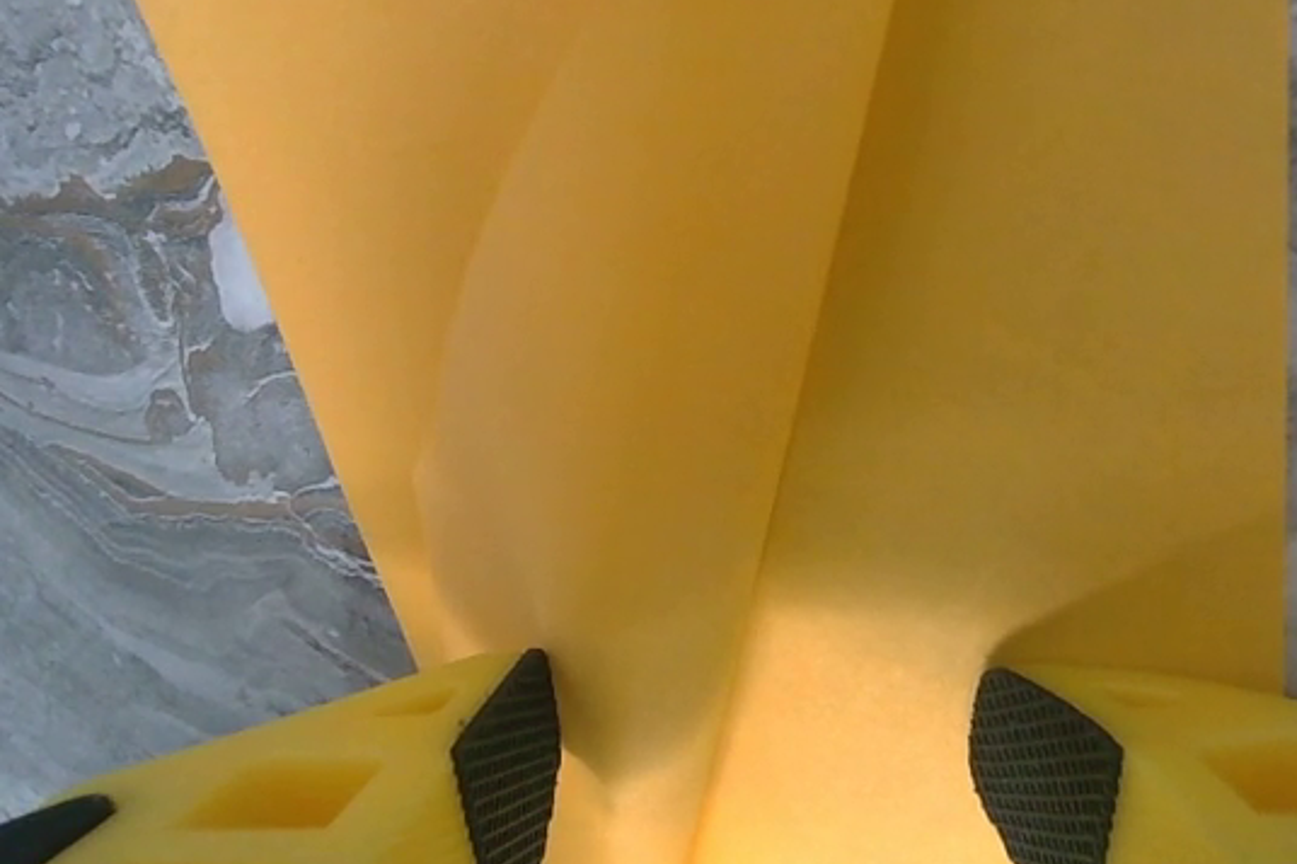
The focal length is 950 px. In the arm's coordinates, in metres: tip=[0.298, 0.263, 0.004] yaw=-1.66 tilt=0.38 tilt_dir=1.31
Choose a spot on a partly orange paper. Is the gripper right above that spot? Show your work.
Partly orange paper: at (751, 158)
Where the gripper would land: (799, 666)
Gap right in the image ≈ -0.004 m
Gap up in the image ≈ 0.052 m
Image right, in the arm's axes = (cos(yaw), sin(yaw)) = (cos(-1.66), sin(-1.66)) = (-0.089, -0.996)
Image up, in the arm's axes = (-sin(yaw), cos(yaw)) = (0.996, -0.089)
Move = gap right × image right + gap up × image up = -0.004 × (-0.089, -0.996) + 0.052 × (0.996, -0.089) = (0.052, -0.001) m
Goal = tip + move = (0.298, 0.263) + (0.052, -0.001) = (0.350, 0.262) m
Distance to move = √(0.052² + (-0.001)²) = 0.052 m
Lined up (within 0.02 m)? 0.052 ≥ 0.02, so no
